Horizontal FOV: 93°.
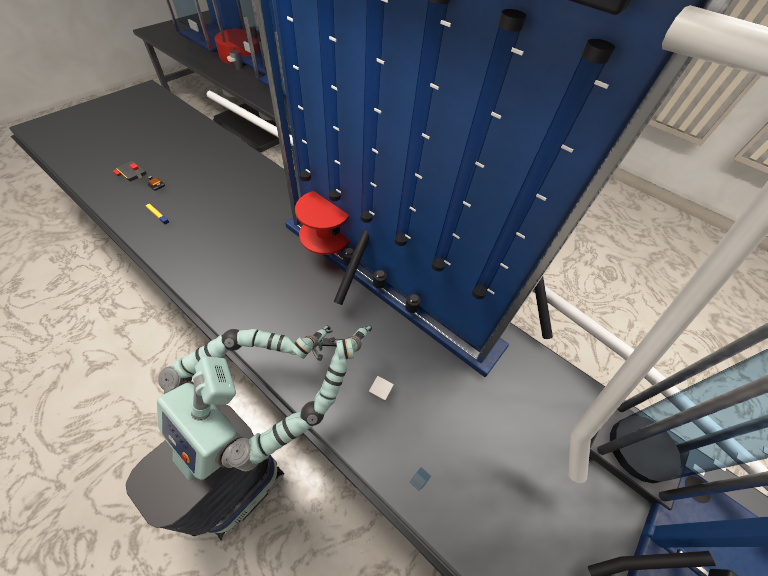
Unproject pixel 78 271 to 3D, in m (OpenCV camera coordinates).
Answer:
(-2.495, -0.135, 2.991)

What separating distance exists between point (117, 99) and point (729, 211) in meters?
5.774

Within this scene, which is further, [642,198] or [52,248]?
[642,198]

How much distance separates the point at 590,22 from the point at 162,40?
177.98 inches

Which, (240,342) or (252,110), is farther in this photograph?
(252,110)

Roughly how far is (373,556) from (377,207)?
6.218 ft

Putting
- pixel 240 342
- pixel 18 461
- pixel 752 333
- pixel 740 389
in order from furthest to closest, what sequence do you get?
pixel 18 461 > pixel 240 342 > pixel 752 333 > pixel 740 389

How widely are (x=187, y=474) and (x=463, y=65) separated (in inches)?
71.66

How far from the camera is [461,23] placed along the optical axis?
3.099 feet

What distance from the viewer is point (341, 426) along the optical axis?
5.252 ft

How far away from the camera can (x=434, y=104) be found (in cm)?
113.9

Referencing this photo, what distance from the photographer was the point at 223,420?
1.451 m

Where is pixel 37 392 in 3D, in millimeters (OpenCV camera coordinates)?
(-2287, 690, 2418)

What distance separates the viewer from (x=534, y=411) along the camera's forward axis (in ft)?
5.578

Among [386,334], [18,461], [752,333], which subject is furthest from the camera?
[18,461]

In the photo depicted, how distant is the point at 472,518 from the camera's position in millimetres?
1434

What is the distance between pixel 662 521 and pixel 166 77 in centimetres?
574.2

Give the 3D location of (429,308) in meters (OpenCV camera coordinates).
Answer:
(0.232, 0.105, 1.869)

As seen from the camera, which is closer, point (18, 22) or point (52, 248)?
point (52, 248)

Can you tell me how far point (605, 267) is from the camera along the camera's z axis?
342.8 cm

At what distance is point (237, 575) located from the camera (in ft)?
6.391

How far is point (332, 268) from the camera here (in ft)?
6.906

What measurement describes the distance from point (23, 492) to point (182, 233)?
1.727 meters
